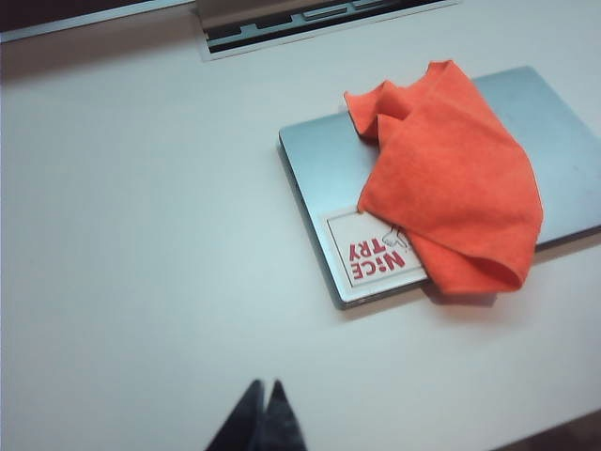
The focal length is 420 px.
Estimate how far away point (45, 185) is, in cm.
48.4
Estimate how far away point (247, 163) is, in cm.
48.8
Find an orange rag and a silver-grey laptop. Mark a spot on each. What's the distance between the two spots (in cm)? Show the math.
Orange rag: at (452, 178), depth ≈ 38.9 cm
Silver-grey laptop: at (372, 262), depth ≈ 38.9 cm
Offset in the image plane ≈ 10.5 cm
Depth offset = 38.9 − 38.9 = 0.0 cm
Distance = √(offset in the image plane² + depth offset²) = √(10.5² + 0.0²) = 10.5 cm
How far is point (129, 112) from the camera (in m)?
0.544
